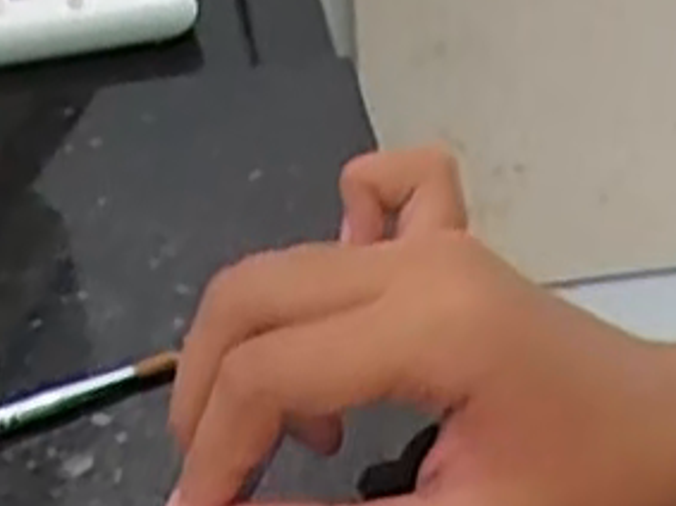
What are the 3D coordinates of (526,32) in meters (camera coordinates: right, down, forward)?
(0.179, -0.209, 1.332)

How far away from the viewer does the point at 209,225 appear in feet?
1.400

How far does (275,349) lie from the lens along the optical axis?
0.280m

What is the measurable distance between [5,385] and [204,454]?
0.108 m

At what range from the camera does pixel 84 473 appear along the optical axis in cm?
34.8

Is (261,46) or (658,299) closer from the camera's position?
(261,46)

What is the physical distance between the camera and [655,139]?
1.526 m

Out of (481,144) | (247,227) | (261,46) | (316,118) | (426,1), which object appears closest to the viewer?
(247,227)

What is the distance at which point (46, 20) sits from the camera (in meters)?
0.545

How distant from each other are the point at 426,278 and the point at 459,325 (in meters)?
0.015

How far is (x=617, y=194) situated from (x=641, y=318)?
0.149 metres

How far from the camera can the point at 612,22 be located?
1307 millimetres

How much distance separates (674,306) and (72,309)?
52.26 inches

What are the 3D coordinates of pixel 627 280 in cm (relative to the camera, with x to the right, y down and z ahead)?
(32.9, 3.1, 160.9)

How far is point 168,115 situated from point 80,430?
15.2 cm

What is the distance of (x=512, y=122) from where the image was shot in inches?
58.07

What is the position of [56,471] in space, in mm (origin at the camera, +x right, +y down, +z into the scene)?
(-70, 54, 350)

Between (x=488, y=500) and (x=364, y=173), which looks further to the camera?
(x=364, y=173)

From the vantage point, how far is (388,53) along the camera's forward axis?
1.441 m

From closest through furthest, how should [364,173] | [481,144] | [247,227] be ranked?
[364,173], [247,227], [481,144]

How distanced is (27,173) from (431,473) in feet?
0.675

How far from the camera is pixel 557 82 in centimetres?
140.3

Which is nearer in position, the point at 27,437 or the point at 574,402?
the point at 574,402
